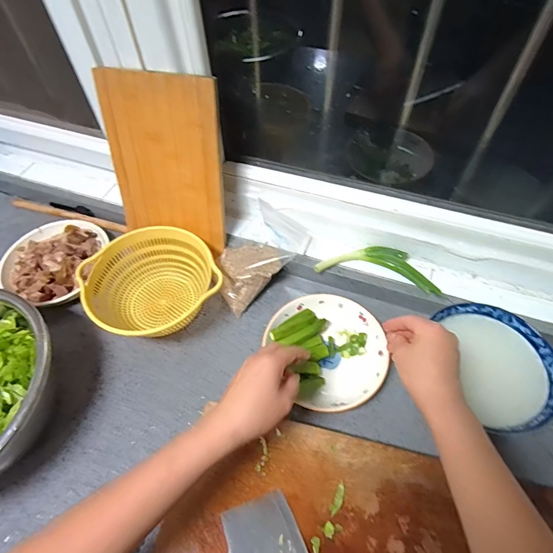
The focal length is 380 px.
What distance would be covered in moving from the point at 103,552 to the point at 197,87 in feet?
1.616

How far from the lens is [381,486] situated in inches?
17.38

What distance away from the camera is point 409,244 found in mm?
587

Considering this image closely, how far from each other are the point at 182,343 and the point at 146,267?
0.497 ft

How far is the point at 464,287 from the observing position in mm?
585

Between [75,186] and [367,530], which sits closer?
[367,530]

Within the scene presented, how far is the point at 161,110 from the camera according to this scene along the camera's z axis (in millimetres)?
515

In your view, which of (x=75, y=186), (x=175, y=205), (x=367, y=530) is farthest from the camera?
(x=75, y=186)

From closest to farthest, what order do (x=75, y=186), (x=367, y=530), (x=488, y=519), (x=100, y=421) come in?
(x=488, y=519), (x=367, y=530), (x=100, y=421), (x=75, y=186)

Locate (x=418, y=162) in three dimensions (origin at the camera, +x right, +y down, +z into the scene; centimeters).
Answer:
(28.4, -22.9, 76.0)

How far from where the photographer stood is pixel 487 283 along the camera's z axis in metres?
0.576

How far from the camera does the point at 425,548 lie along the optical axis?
0.407 m

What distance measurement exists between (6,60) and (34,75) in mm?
49

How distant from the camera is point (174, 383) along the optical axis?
0.543 meters

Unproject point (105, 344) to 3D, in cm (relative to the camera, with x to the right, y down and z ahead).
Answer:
(-26.1, 10.3, 57.7)

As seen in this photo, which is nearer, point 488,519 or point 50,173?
point 488,519

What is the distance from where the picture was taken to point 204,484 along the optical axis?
0.444m

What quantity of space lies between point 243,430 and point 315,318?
0.243 metres

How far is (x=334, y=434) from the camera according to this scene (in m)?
0.475

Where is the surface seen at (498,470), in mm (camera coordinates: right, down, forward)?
(180, 157, 307)

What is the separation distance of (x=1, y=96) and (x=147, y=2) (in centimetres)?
56.1

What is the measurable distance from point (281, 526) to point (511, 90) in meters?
0.598

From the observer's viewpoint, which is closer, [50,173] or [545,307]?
[545,307]
